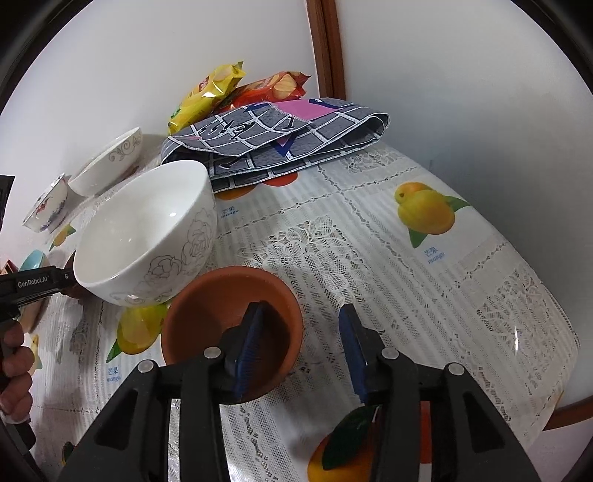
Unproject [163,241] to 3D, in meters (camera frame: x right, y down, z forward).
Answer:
(-0.067, -0.005, 0.097)

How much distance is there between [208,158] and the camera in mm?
211

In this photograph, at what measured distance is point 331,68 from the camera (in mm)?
421

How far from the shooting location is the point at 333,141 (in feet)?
0.67

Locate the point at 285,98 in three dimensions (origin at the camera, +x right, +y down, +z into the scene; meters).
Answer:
(-0.026, -0.250, 0.309)

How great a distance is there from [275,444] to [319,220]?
6.04 inches

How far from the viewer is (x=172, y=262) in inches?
4.21

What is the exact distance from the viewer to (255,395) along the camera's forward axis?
7.9 centimetres

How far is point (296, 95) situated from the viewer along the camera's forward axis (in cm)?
30.3

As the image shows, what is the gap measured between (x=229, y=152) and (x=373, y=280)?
0.18 metres

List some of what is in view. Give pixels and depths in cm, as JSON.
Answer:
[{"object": "terracotta bowl", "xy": [230, 315], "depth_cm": 11.9}]

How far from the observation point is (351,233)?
164 millimetres

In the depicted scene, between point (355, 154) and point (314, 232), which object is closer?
point (314, 232)

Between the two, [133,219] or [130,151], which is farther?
[130,151]

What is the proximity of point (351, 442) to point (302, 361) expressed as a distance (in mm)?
52

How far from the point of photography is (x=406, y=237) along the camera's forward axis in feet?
0.51

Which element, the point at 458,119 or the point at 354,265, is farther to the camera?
the point at 458,119

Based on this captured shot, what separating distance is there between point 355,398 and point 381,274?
77 millimetres
